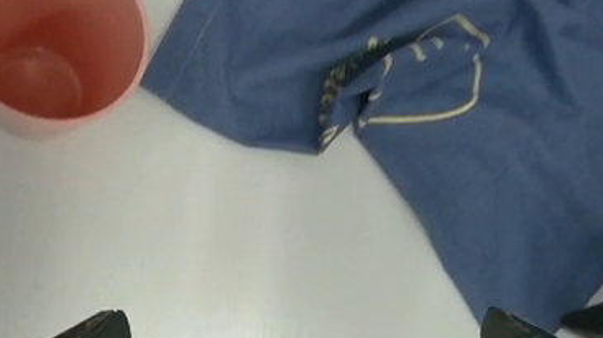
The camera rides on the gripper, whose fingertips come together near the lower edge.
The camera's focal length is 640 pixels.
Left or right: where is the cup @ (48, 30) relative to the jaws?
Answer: Should be left.
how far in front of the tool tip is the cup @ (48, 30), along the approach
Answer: 254 millimetres in the pointing direction.
